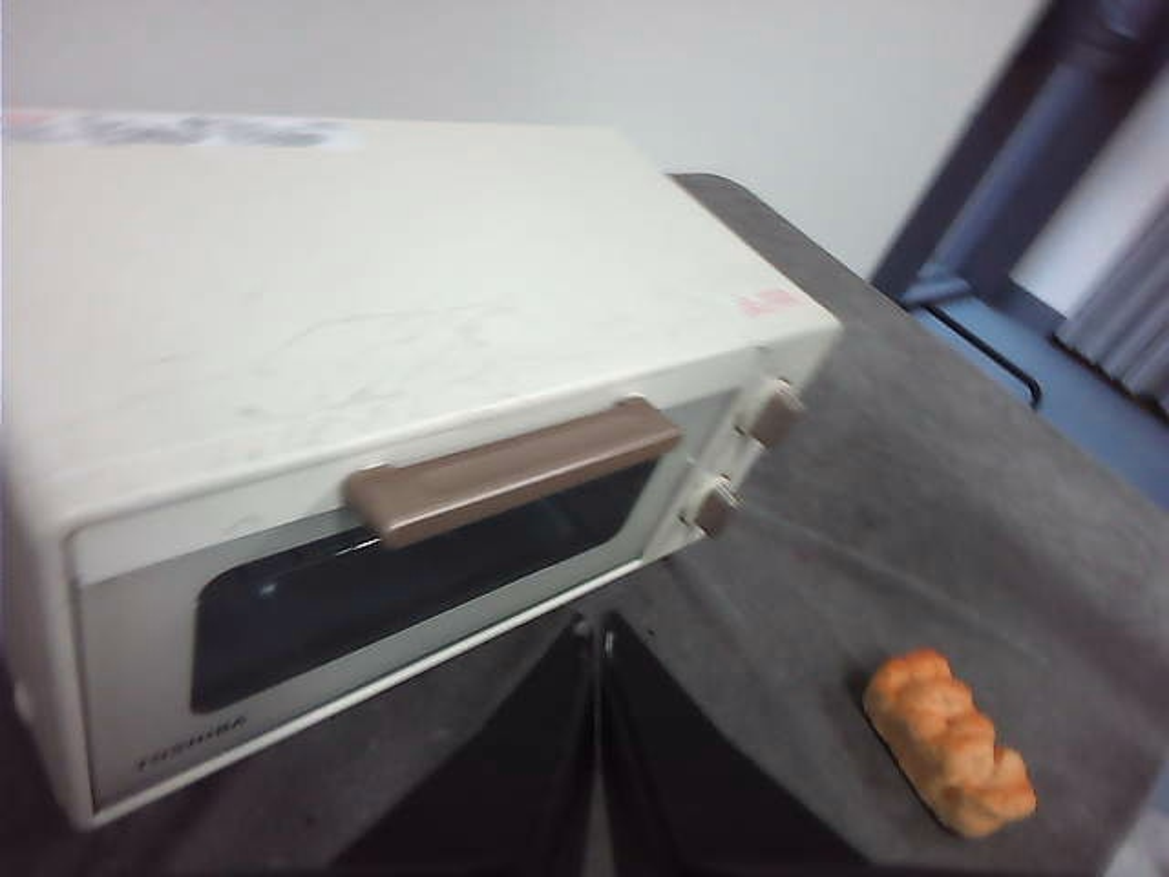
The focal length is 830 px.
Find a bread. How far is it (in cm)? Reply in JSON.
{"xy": [972, 781], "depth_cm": 45.5}
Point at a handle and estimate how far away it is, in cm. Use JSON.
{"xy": [411, 503], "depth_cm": 25.8}
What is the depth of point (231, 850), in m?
0.352
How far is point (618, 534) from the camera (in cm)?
46.9
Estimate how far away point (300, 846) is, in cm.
36.2
